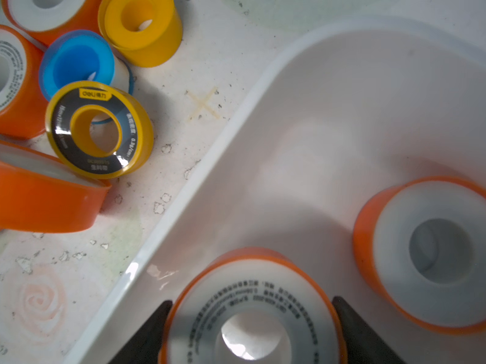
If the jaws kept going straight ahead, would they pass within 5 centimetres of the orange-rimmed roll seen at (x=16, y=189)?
no
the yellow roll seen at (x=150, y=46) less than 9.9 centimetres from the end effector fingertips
no
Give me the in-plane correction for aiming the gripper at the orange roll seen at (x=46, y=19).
left by 14.5 centimetres; up by 12.4 centimetres
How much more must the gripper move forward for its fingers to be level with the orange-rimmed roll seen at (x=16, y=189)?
about 1.9 centimetres
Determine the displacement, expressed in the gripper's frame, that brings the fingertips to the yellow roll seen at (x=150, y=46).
left by 7.1 centimetres; up by 10.8 centimetres; forward by 11.2 centimetres
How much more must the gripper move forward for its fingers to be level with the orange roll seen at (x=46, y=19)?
about 11.9 centimetres
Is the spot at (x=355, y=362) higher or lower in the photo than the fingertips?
lower
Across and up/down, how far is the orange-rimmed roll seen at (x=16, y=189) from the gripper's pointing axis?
left by 10.5 centimetres; up by 4.7 centimetres
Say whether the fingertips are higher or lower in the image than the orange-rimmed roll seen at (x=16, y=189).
lower
